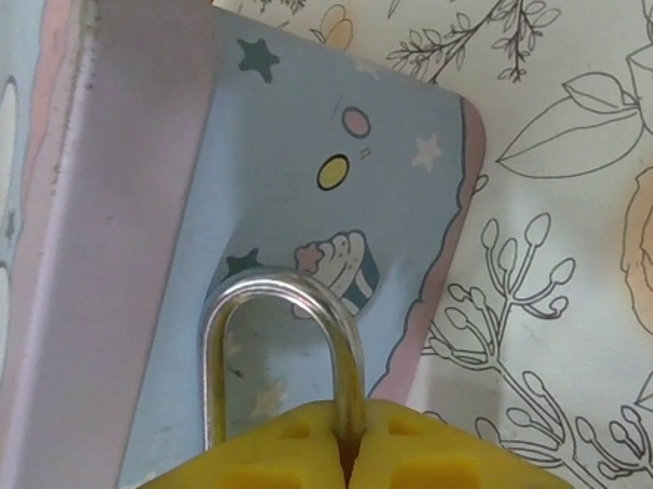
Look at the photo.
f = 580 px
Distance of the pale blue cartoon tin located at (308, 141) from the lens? 3.3 in
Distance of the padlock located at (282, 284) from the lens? 3.1 in
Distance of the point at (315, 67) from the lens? 3.3 in
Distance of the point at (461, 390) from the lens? 4.3 in
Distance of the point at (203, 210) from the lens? 3.0 in
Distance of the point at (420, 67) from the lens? 4.8 in
